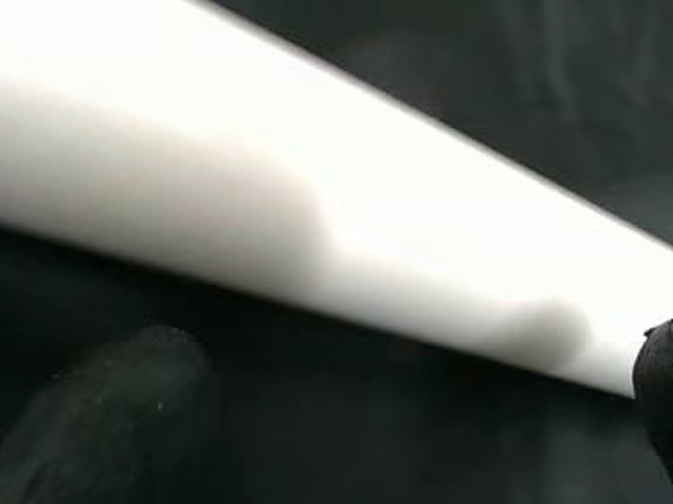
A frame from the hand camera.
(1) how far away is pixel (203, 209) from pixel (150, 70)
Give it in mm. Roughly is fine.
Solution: 18 mm
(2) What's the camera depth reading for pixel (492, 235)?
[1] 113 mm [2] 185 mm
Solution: [1]
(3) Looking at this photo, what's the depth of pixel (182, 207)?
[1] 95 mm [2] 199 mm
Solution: [1]
